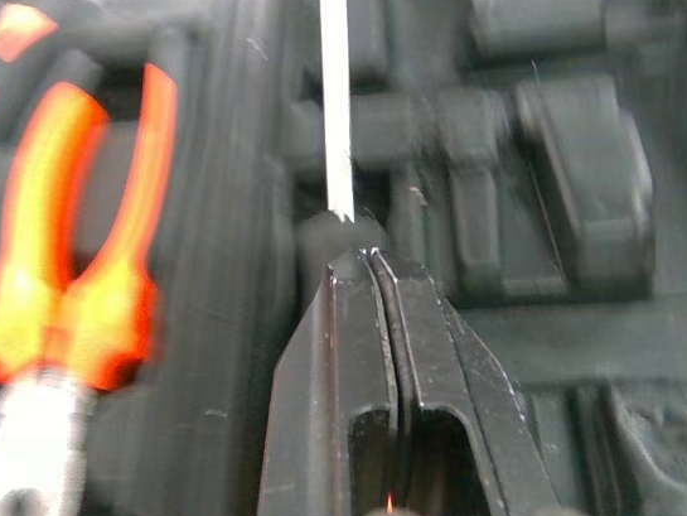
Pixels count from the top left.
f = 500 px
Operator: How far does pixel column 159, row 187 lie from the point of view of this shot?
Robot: 119 mm, roughly.
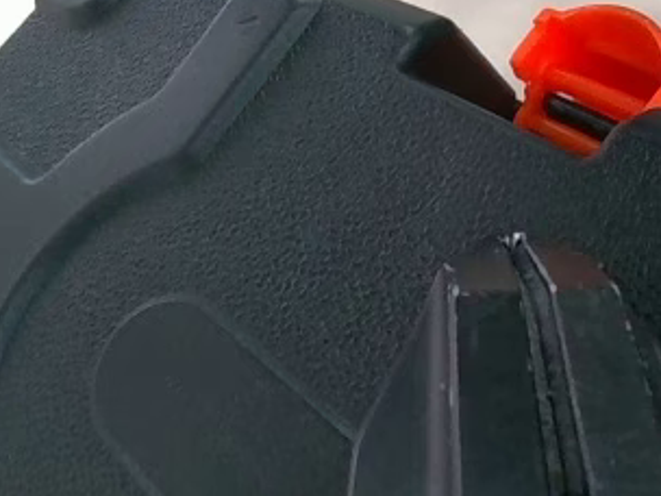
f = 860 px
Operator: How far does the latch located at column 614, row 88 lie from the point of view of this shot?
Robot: 118 mm, roughly.
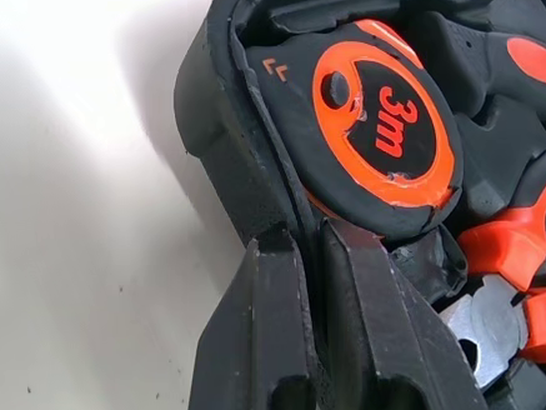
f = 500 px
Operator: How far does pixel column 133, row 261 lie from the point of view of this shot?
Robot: 120 mm, roughly.
